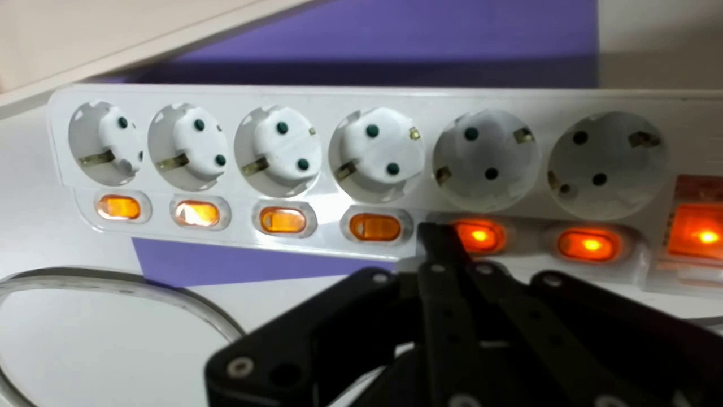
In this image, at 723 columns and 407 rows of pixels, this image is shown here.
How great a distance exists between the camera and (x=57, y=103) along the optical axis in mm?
186

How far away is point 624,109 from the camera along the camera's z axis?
0.462ft

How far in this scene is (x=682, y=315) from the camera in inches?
7.86

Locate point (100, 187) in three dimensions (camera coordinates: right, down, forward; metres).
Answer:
(-0.124, -0.008, 0.195)

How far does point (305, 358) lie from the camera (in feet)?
0.297

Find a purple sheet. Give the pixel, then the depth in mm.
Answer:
[429, 34], 182 mm

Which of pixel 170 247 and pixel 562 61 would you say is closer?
pixel 562 61

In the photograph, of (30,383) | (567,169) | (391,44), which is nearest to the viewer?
(567,169)

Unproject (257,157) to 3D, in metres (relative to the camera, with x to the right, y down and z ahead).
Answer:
(-0.048, -0.021, 0.186)

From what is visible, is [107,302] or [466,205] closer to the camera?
[466,205]

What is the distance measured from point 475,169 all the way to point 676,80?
0.092 m

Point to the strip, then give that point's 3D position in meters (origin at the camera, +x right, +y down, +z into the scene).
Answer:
[327, 208], at (-0.015, 0.001, 0.173)

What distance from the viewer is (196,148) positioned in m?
0.195

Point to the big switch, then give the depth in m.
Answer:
[697,231], 0.150 m

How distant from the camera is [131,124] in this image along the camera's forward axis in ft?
0.653

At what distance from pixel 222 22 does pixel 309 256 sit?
121 millimetres

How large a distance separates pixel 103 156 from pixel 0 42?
92 millimetres

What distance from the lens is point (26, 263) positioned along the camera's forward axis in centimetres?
26.7

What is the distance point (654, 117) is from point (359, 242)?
11.5cm

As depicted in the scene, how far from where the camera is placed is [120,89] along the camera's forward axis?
176 millimetres
